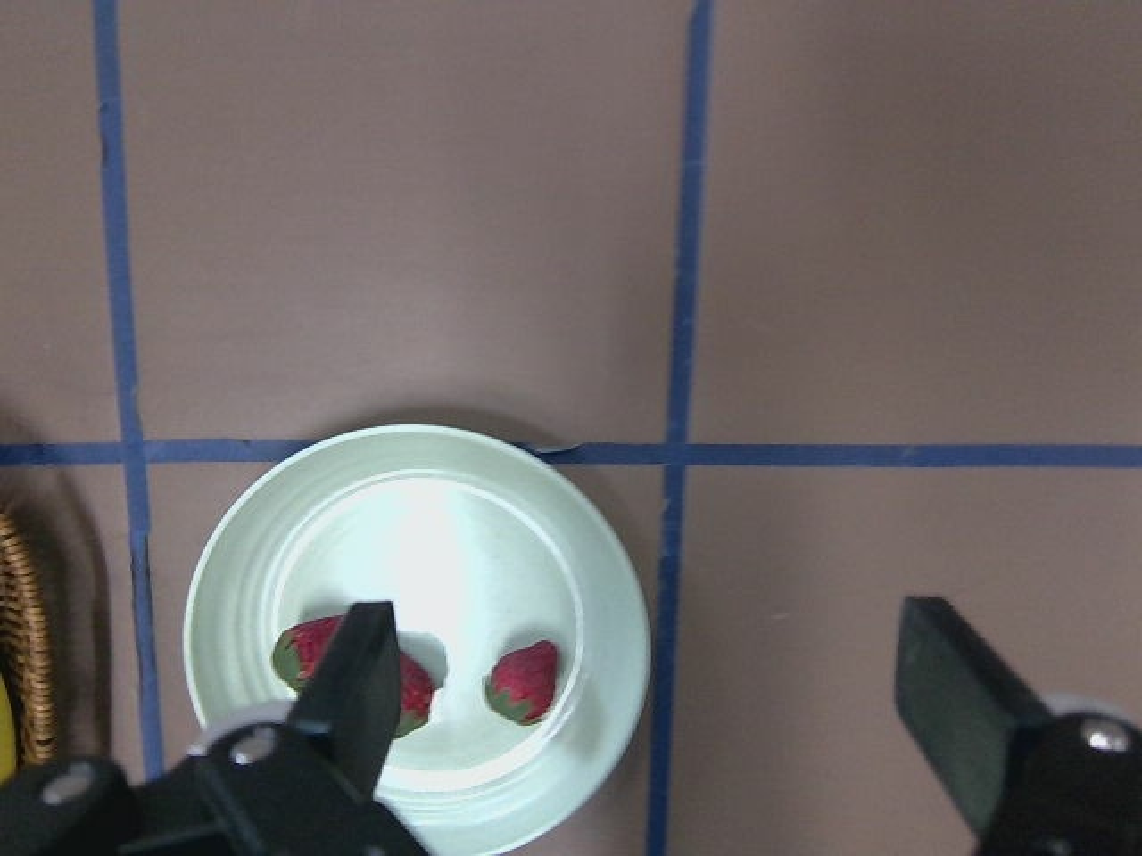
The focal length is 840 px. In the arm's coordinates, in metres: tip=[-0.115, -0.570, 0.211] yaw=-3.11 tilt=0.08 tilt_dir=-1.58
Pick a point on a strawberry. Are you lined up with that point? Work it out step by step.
Strawberry: pixel (521, 682)
Where the gripper would land: (621, 455)
Error right in the picture ≈ -0.043 m
Error up in the picture ≈ -0.091 m
Picture right, in the arm's axes = (cos(yaw), sin(yaw)) = (cos(-3.11), sin(-3.11)) = (-1.000, -0.032)
Picture up, in the arm's axes = (-sin(yaw), cos(yaw)) = (0.032, -1.000)
Move = error right · picture right + error up · picture up = -0.043 · (-1.000, -0.032) + (-0.091) · (0.032, -1.000) = (0.040, 0.092) m
Goal = tip + move = (-0.115, -0.570) + (0.040, 0.092) = (-0.075, -0.478) m
Length of the move = √(0.040² + 0.092²) = 0.100 m
Lined up (within 0.02 m)? 0.100 ≥ 0.02, so no
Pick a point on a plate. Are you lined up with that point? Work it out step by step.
Plate: pixel (438, 521)
Where the gripper would land: (621, 455)
Error right in the picture ≈ -0.080 m
Error up in the picture ≈ -0.027 m
Picture right, in the arm's axes = (cos(yaw), sin(yaw)) = (cos(-3.11), sin(-3.11)) = (-1.000, -0.032)
Picture up, in the arm's axes = (-sin(yaw), cos(yaw)) = (0.032, -1.000)
Move = error right · picture right + error up · picture up = -0.080 · (-1.000, -0.032) + (-0.027) · (0.032, -1.000) = (0.079, 0.030) m
Goal = tip + move = (-0.115, -0.570) + (0.079, 0.030) = (-0.036, -0.540) m
Length of the move = √(0.079² + 0.030²) = 0.085 m
Lined up (within 0.02 m)? 0.085 ≥ 0.02, so no
